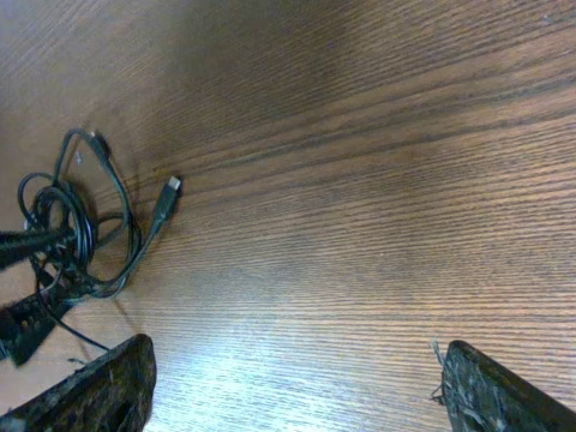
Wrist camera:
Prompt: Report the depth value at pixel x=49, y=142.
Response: 0.368 metres

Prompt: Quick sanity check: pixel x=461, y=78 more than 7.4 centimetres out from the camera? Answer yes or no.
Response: yes

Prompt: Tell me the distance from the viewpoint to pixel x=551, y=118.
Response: 0.132 metres

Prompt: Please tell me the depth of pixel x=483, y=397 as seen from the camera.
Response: 0.073 metres

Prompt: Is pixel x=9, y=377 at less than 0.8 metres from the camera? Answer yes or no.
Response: yes

